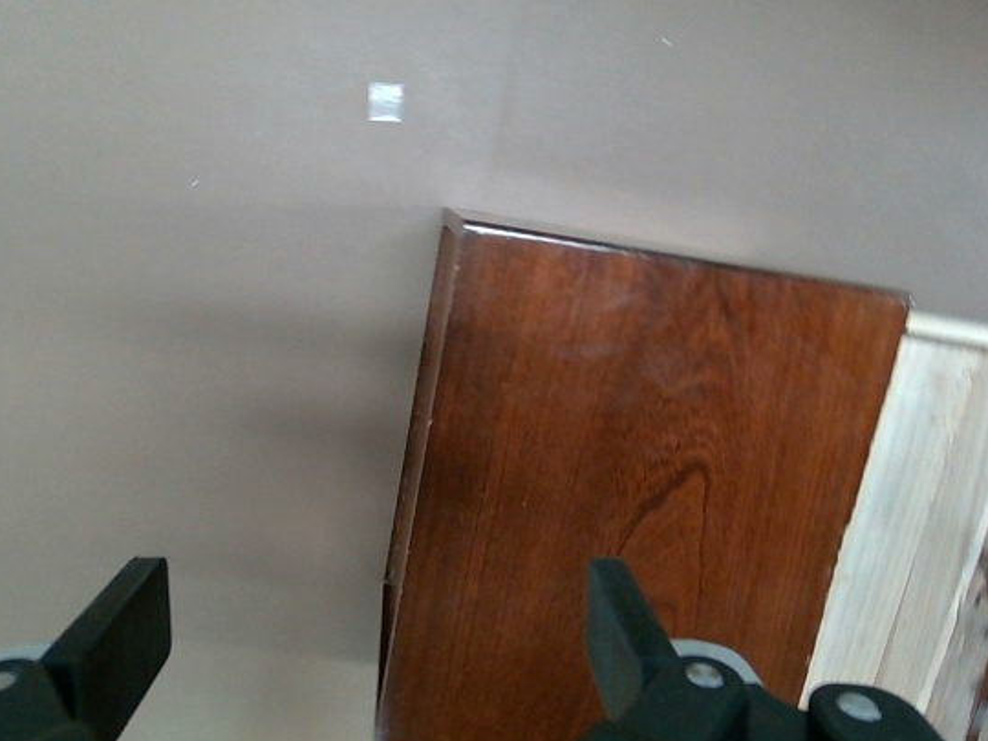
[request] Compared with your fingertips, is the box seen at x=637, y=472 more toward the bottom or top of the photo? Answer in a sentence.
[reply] The box seen at x=637, y=472 is closer to the top edge than the fingertips.
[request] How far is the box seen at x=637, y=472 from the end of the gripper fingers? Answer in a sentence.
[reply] The gap between the jaw tips and the box seen at x=637, y=472 is about 27.4cm.
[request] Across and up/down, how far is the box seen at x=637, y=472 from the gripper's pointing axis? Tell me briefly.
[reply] It's 13.1cm right and 4.8cm down.
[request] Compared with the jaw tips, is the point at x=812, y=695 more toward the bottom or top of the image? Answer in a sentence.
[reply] The point at x=812, y=695 is closer to the bottom edge than the jaw tips.
